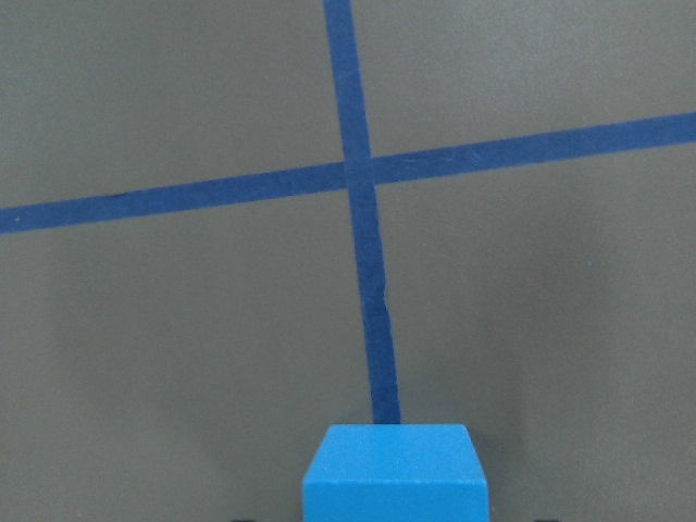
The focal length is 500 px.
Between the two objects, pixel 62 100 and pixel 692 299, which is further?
pixel 62 100

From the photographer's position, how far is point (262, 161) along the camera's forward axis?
18.7cm

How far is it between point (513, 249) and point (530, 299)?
0.018 m

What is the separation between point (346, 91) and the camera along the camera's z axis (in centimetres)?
18.4

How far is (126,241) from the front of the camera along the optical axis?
194mm

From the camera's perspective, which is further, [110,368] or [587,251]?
[110,368]

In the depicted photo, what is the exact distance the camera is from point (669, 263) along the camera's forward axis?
0.556ft

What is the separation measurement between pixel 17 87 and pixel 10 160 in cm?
2.9

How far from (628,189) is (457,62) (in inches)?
2.91

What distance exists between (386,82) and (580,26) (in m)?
0.069

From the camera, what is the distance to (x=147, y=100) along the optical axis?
19.4 centimetres

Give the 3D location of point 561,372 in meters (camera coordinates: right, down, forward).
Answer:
(0.074, 0.039, 0.173)

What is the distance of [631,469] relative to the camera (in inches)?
6.68

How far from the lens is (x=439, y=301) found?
179 millimetres

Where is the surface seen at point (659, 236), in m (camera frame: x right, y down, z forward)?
(0.106, -0.008, 0.170)

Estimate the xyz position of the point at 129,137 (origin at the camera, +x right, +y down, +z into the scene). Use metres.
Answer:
(-0.085, -0.047, 0.194)

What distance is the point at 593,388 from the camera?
172 mm

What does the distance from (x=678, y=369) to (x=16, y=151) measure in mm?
258

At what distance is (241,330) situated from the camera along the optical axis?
188 millimetres

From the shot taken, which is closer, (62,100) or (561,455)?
(561,455)

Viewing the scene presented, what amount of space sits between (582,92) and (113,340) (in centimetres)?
19.5
